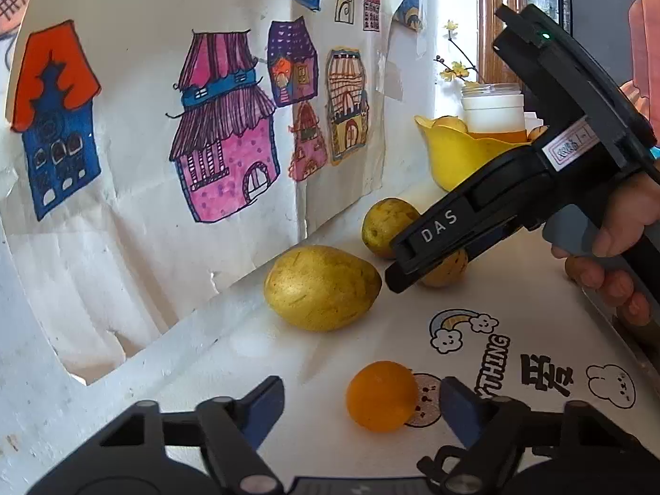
To grasp the large yellow-green fruit at column 319, row 288, the gripper must open about 0.064 m.
The real width of the small orange at column 382, row 395 is roughly 0.034 m.
The Euclidean distance from the large yellow-green fruit at column 319, row 288 to the small orange at column 382, row 395 measures 0.073 m.
The distance between the camera and the large yellow-green fruit at column 319, row 288 comes out to 0.197 m.
